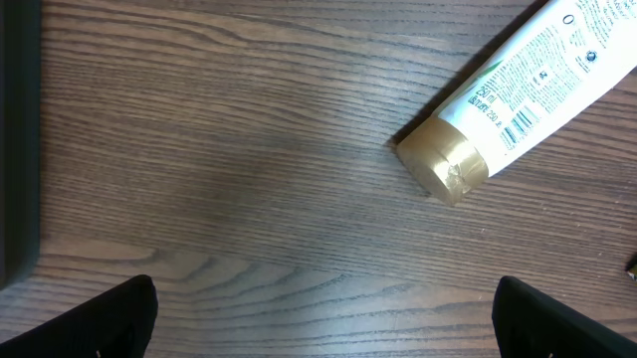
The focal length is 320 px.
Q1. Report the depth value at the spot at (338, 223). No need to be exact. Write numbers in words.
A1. two hundred twenty-six millimetres

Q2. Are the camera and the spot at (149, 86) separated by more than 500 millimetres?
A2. no

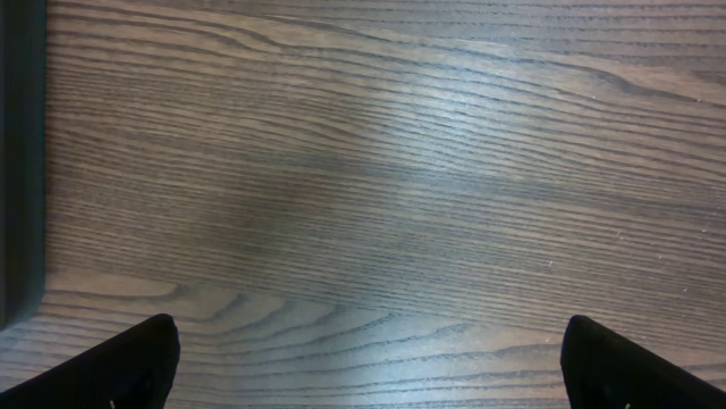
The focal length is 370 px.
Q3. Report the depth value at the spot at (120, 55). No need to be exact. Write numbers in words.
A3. two hundred ten millimetres

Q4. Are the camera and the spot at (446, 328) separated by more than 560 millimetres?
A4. no

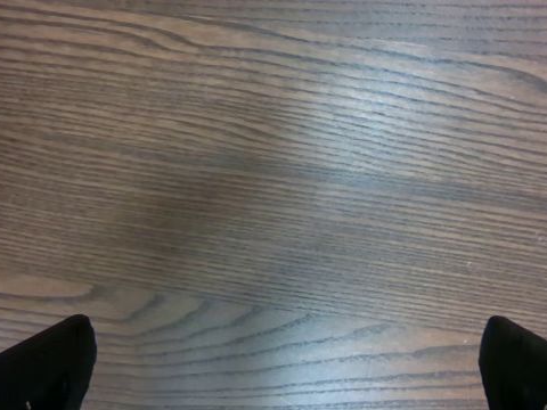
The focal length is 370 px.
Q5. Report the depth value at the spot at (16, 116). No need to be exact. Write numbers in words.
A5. two hundred twenty millimetres

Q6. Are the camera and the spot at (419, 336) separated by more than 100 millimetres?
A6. yes

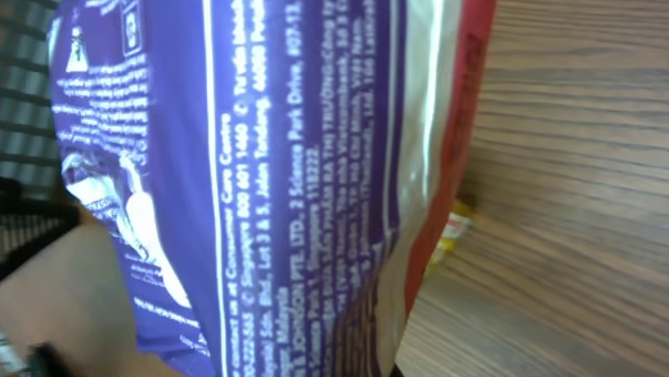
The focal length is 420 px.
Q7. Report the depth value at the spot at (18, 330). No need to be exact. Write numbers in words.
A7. five hundred eighty-nine millimetres

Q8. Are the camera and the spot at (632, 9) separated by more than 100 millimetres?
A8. yes

